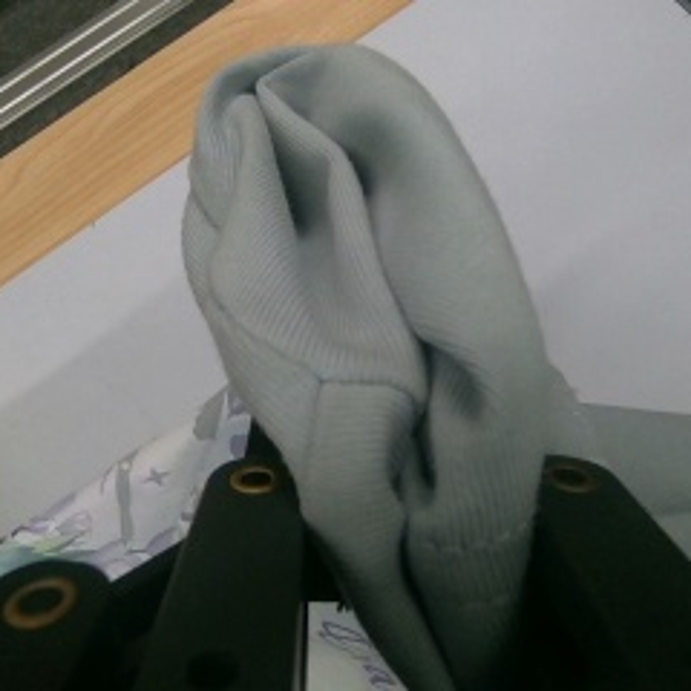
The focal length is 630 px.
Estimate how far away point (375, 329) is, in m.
0.075
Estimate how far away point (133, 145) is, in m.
0.432
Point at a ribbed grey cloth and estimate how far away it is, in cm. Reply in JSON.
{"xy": [355, 280], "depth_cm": 7.8}
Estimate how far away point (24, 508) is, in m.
0.361
